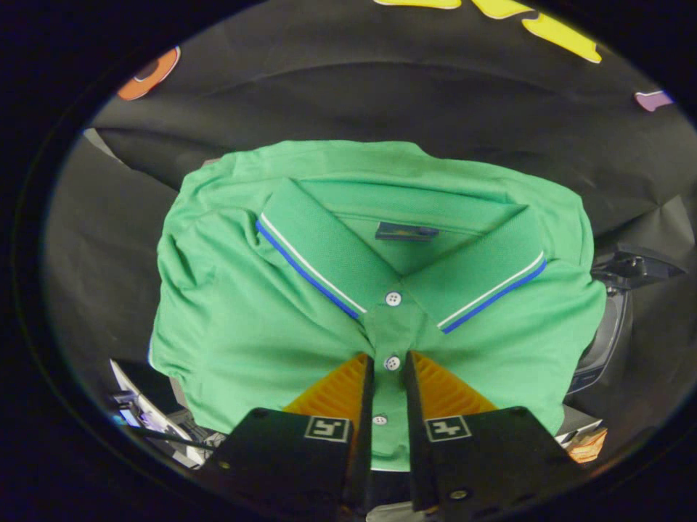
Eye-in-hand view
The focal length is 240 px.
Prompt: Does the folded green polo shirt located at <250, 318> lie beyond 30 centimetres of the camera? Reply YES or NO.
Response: NO

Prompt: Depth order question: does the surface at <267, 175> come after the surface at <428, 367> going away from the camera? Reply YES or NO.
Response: YES

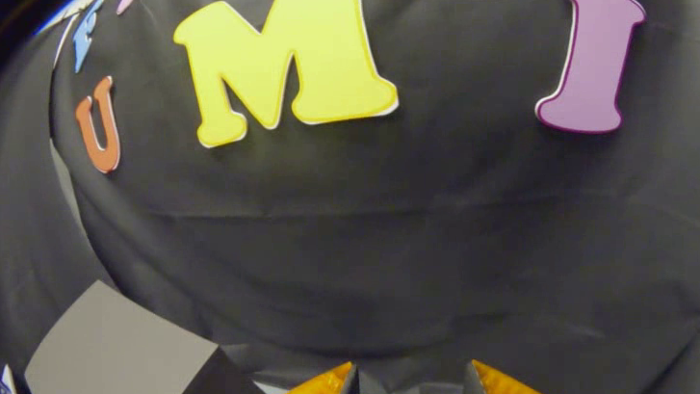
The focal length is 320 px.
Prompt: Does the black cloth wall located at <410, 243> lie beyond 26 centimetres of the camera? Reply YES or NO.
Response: YES

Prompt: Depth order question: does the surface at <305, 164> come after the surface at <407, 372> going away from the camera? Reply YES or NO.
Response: NO

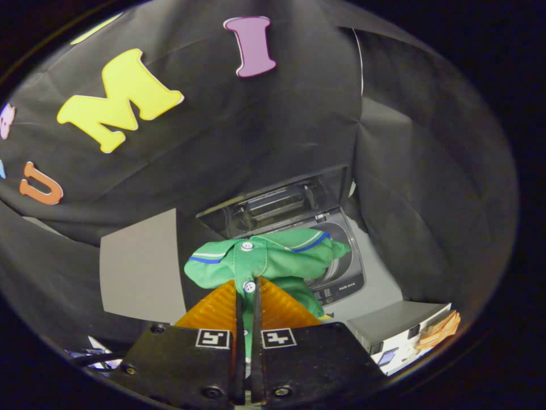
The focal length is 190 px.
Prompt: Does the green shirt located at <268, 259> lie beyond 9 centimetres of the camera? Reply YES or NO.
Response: YES

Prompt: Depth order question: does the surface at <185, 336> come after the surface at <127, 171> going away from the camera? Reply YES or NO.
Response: NO

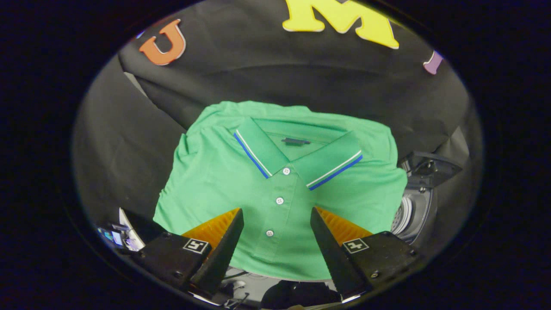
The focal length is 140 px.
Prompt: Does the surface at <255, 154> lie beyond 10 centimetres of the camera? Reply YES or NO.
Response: YES

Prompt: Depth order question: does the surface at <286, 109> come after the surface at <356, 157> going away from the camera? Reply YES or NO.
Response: YES

